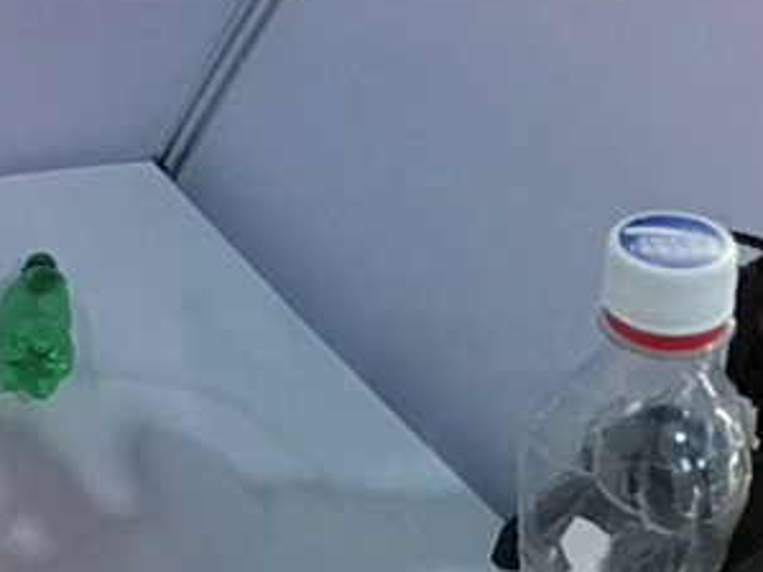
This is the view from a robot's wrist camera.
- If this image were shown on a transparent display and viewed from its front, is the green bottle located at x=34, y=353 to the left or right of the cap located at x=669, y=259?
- Left.
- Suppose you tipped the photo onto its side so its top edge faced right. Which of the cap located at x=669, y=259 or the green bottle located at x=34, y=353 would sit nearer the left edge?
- The green bottle.
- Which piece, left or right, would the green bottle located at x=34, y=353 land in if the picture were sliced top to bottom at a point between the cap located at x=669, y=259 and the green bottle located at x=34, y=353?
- Left.
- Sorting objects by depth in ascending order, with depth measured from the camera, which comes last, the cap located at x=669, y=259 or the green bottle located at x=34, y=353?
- The green bottle.
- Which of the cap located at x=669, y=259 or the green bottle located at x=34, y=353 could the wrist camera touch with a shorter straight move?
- The cap.
